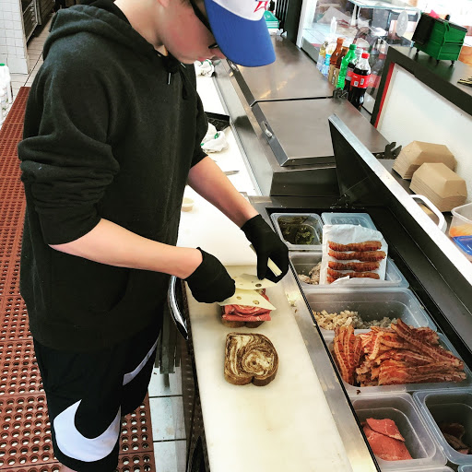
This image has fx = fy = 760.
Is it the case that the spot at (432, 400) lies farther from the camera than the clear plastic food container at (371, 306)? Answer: No.
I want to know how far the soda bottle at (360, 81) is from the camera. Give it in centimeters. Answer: Around 271.6 centimeters.
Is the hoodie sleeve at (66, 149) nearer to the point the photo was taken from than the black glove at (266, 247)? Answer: Yes.
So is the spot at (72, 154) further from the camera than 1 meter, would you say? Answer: Yes.
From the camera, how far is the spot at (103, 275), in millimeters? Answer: Around 1711 millimeters.
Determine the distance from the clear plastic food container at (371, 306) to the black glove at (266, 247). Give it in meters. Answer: Around 0.393 meters.
